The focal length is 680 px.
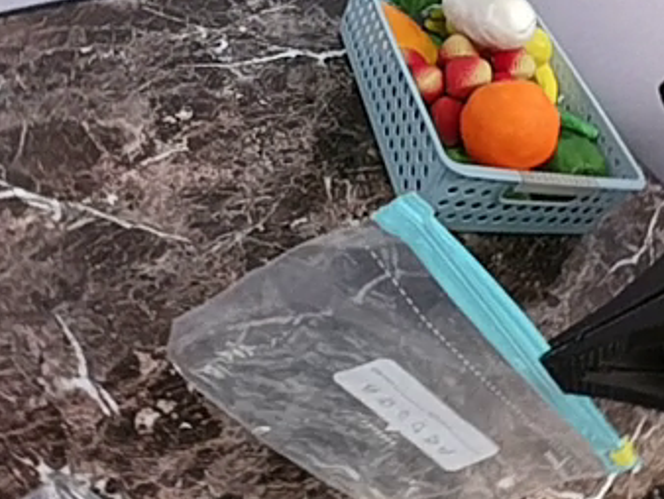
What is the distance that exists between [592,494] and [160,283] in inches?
12.59

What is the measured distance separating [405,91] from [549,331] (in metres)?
0.220

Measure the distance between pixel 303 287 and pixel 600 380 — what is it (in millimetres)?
118

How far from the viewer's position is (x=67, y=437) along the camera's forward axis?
1.128 ft

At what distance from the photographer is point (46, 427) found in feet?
1.125

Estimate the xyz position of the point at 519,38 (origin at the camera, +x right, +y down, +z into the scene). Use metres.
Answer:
(0.148, -0.168, 0.504)

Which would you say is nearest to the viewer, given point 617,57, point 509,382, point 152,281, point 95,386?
point 509,382

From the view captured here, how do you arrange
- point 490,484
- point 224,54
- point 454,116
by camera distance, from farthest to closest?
point 224,54, point 454,116, point 490,484

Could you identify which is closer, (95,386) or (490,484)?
(490,484)

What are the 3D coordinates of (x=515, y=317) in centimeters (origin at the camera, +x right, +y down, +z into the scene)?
(6.5, 2.5, 23.4)

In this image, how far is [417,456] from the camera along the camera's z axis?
0.299 m

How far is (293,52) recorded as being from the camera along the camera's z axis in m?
0.627

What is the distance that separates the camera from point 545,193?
0.519 meters

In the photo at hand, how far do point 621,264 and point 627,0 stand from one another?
0.357 meters

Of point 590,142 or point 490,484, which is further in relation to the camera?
point 590,142

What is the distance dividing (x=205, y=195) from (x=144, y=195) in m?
0.045

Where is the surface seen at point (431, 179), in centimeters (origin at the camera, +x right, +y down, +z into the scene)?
(7.1, -5.0, 48.1)

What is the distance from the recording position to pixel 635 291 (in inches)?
9.30

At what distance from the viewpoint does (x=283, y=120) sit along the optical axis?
559mm

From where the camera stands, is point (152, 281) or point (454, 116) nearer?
point (152, 281)

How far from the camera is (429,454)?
0.296 metres

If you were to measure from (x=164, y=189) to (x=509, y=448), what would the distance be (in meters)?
0.301

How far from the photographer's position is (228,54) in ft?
1.941
